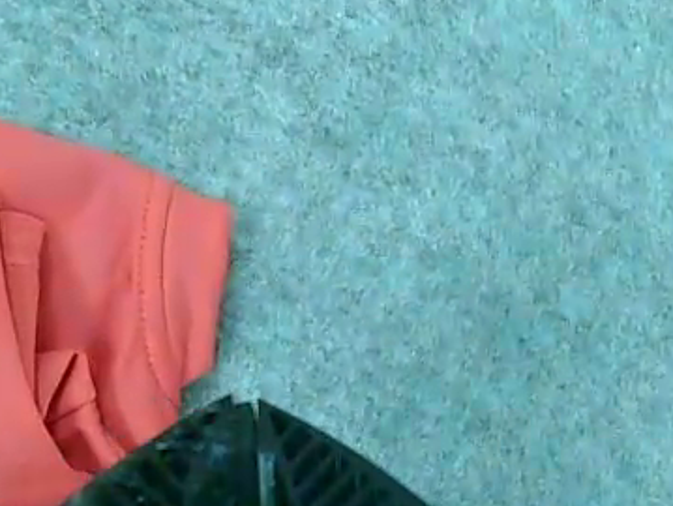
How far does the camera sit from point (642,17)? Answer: 0.345 metres
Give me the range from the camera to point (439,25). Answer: 0.312 metres
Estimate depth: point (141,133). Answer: 0.269 metres
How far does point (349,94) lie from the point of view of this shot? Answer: 0.296 metres
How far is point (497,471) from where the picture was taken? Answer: 0.302 metres
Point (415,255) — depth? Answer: 0.299 metres
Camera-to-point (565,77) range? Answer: 0.329 metres
